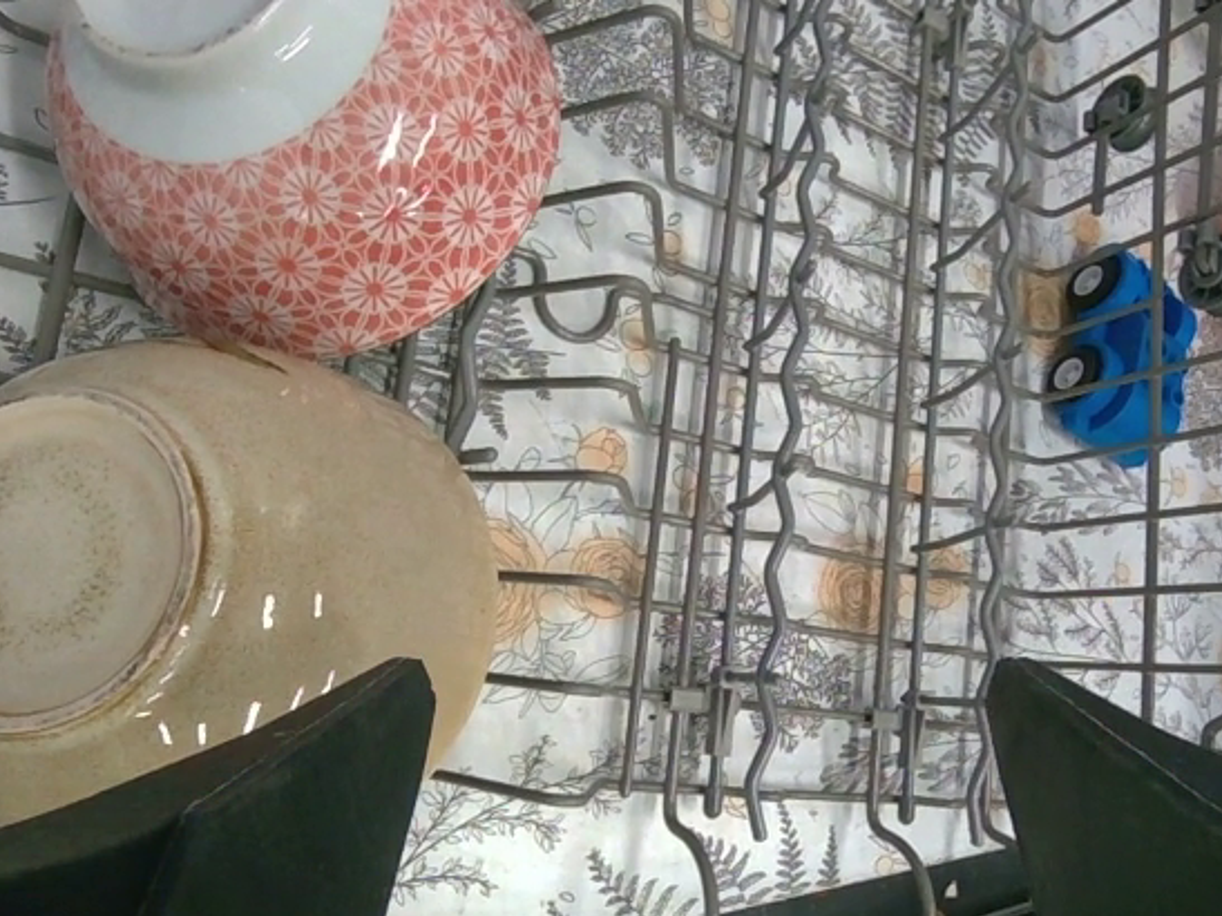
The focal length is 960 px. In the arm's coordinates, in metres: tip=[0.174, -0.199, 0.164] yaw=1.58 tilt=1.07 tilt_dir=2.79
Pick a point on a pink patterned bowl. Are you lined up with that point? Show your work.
Pink patterned bowl: at (311, 139)
Going straight down, the gripper lands at: (426, 651)
Error right in the picture ≈ -0.052 m
Error up in the picture ≈ 0.100 m
Picture right, in the arm's axes = (cos(yaw), sin(yaw)) = (cos(1.58), sin(1.58)) = (-0.009, 1.000)
Picture up, in the arm's axes = (-sin(yaw), cos(yaw)) = (-1.000, -0.009)
Move = error right * picture right + error up * picture up = -0.052 * (-0.009, 1.000) + 0.100 * (-1.000, -0.009) = (-0.100, -0.053) m
Target = tip + move = (0.174, -0.199) + (-0.100, -0.053) = (0.074, -0.252) m
Length of the move = sqrt((-0.100)^2 + (-0.053)^2) = 0.113 m
Lined up (within 0.02 m)? 0.113 >= 0.02, so no
